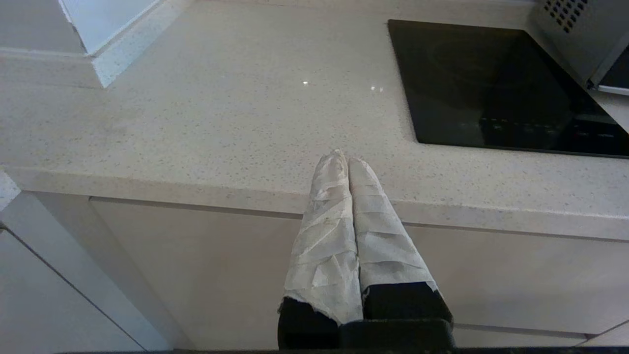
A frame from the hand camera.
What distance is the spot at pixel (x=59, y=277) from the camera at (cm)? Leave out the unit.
51.8
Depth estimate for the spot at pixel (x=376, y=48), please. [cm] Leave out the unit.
63.2
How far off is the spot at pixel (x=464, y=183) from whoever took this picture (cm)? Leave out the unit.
39.3
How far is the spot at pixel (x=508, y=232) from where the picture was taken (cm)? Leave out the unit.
41.2
